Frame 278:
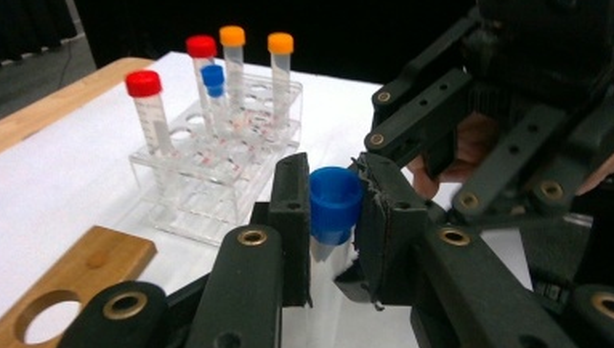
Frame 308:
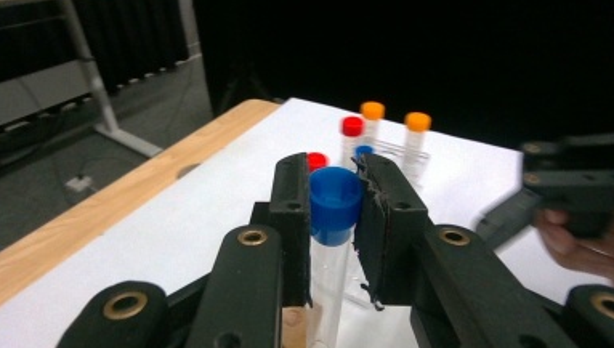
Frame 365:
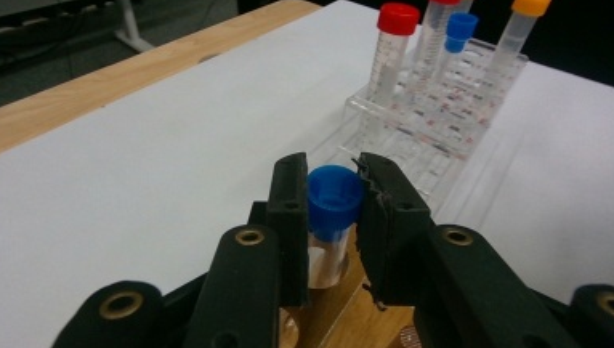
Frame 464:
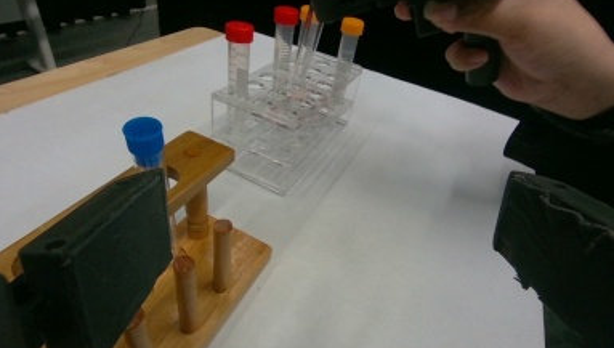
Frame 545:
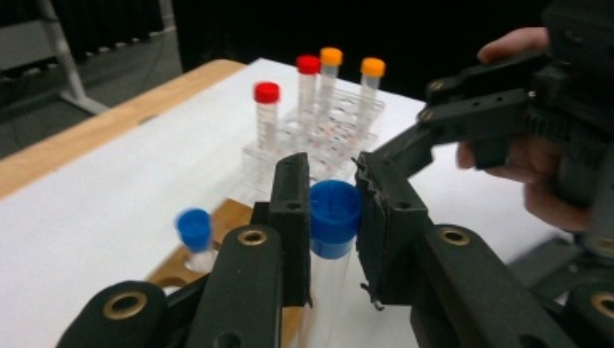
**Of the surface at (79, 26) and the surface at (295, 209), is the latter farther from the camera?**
Nope.

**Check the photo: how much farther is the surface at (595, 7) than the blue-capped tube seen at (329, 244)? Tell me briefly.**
1.5 inches, approximately.

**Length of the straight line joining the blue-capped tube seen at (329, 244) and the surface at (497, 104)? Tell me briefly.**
~4.7 inches

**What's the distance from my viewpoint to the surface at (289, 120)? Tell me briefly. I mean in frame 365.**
Looks like 12.4 inches.

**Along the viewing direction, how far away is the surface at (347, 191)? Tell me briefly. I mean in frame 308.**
I'd estimate 3.7 inches.

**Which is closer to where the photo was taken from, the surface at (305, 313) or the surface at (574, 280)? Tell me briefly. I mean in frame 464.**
The nearer one is the surface at (574, 280).

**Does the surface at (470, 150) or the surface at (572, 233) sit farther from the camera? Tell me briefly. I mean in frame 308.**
The more distant is the surface at (470, 150).

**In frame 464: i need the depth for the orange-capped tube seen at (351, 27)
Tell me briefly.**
I'd say 13.1 inches.

